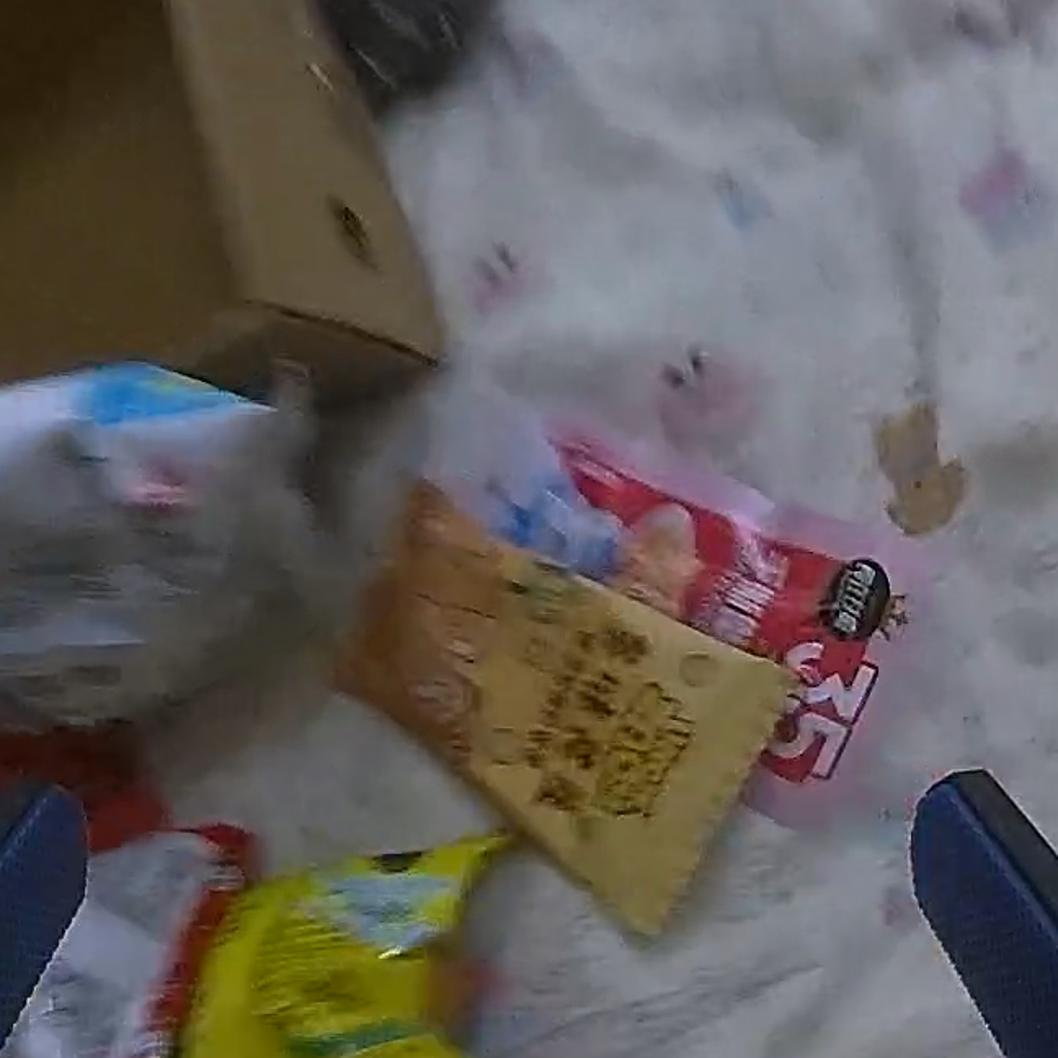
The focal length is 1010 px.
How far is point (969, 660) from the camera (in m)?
0.18
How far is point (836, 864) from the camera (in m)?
0.18
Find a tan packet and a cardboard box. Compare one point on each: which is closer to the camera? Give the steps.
Tan packet: at (606, 725), depth ≈ 20.1 cm
Cardboard box: at (62, 121), depth ≈ 30.7 cm
Depths: 20.1 < 30.7
Answer: tan packet
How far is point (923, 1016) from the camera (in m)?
0.16
